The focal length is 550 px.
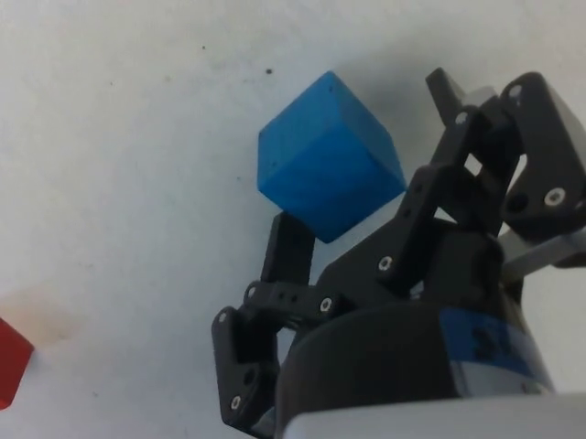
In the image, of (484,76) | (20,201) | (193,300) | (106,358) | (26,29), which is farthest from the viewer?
(106,358)

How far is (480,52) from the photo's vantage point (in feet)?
0.861

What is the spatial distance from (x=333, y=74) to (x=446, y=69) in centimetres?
5.5

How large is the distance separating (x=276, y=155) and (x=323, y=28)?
0.206 feet

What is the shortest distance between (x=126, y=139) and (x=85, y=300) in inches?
5.10

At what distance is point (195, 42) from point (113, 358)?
9.74 inches

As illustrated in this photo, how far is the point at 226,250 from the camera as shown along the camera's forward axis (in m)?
0.340

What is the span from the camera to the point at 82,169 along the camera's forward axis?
29.8 cm

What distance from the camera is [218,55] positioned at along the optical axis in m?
0.259

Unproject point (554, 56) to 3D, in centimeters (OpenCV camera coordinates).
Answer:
(12.2, -8.2, 26.5)

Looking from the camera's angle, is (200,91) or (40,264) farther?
(40,264)

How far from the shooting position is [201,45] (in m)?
0.256

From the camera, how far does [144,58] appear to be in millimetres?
259

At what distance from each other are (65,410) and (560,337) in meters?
0.381

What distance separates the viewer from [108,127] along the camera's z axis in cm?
28.2

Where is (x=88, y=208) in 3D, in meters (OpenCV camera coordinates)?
(-0.116, -0.012, 0.315)

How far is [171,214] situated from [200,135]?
5.6 centimetres

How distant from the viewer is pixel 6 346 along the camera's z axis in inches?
14.50

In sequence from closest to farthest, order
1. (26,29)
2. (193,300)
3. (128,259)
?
(26,29) < (128,259) < (193,300)

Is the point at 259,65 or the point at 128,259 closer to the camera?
the point at 259,65

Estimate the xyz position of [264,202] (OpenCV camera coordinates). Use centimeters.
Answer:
(-1.8, -1.5, 31.7)

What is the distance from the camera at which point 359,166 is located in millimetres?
230
